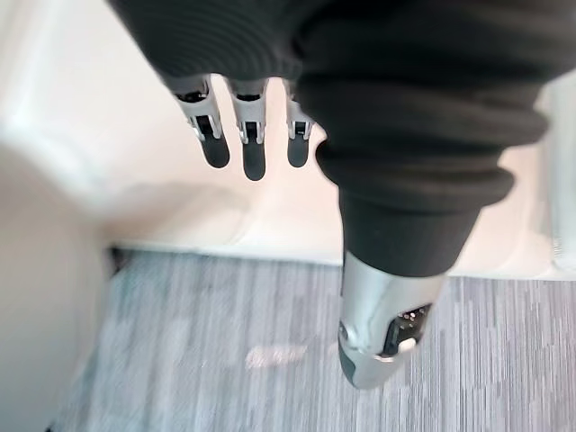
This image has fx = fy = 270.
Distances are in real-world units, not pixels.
Input: How far is it from point <363, 229> over to point <241, 96>?
Output: 10.6 centimetres
Input: So how far away from us is point <491, 360> in this picture?
Output: 114.2 centimetres
Input: What's the depth to point <211, 262>?
Output: 56.8 centimetres
Input: Could you estimate how far point <363, 229> is from the camera?
Output: 6.7 centimetres
Input: Find the distance between point <454, 418> and the camera.
Output: 98.0 centimetres
Input: Which one is more distant from the lens: point <152, 351> or point <250, 62>?
Output: point <152, 351>
